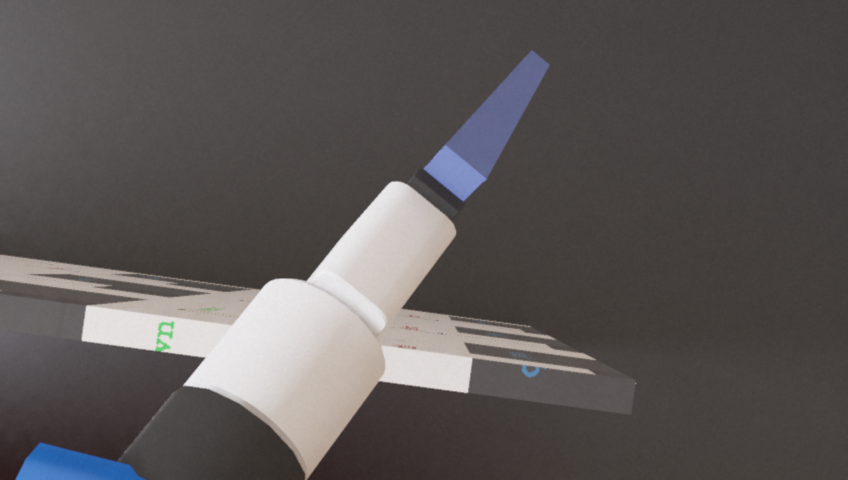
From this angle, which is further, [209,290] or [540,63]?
[209,290]

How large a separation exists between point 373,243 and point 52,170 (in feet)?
4.307

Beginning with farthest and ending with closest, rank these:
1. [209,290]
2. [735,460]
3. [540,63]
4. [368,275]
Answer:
[735,460] → [209,290] → [540,63] → [368,275]

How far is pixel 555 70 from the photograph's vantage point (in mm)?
1915

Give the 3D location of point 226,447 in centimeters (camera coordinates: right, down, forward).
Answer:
(-7.4, 7.7, 62.2)

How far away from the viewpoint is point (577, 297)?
1.910m

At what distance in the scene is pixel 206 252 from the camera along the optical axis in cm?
191.1

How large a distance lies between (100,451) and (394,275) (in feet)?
4.304

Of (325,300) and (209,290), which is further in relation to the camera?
(209,290)

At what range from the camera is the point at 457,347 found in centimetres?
106.6

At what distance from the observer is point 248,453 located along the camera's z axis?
2.045 ft

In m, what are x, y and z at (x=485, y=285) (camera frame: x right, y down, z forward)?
(0.070, 0.052, 1.910)

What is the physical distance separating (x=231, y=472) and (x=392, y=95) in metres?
1.321

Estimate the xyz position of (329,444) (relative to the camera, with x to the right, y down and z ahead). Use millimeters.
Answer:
(-37, 81, 660)

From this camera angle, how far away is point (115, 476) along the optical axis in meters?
0.609

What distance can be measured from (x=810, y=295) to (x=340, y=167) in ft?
1.828

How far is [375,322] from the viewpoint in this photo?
66.5cm

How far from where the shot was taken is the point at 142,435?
2.088ft

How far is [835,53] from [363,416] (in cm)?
68.2

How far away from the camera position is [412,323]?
4.699 feet

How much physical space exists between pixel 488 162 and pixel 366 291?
2.82 inches

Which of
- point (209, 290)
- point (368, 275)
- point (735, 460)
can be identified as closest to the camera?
point (368, 275)
